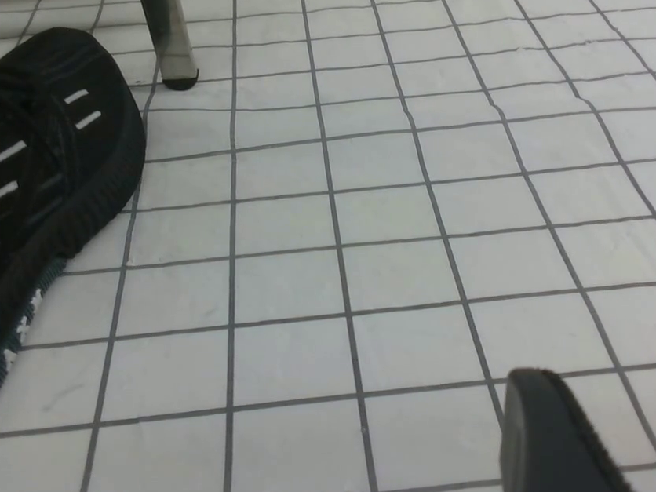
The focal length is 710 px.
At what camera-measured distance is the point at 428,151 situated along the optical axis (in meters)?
0.409

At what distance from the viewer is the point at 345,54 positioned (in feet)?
1.647

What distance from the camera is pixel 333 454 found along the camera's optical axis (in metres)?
0.269

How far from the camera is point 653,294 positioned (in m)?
0.317

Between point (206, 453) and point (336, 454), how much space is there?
0.164 feet

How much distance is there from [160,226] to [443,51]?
0.239 m

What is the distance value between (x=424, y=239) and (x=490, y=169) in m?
0.069

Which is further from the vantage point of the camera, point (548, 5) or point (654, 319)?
point (548, 5)

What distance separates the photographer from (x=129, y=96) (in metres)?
0.430

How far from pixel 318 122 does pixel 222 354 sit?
0.184m

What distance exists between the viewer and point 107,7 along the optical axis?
0.594 m

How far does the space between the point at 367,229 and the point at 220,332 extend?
0.094 metres

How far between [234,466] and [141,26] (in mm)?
404

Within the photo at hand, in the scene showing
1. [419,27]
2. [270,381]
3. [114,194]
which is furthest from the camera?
[419,27]

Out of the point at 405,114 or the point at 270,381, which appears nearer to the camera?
the point at 270,381

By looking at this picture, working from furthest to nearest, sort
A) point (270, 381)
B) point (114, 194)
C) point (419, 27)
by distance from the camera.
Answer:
point (419, 27) > point (114, 194) > point (270, 381)

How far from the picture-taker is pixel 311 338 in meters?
0.312

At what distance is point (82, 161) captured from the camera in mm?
363

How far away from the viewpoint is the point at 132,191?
0.392m

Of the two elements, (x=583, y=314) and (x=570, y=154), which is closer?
(x=583, y=314)

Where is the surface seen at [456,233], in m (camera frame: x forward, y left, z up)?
(0.356, -0.064, 0.006)

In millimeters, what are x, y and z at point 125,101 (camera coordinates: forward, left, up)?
(414, 117, 83)

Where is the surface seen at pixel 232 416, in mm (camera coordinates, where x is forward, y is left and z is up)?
(284, 38, -68)
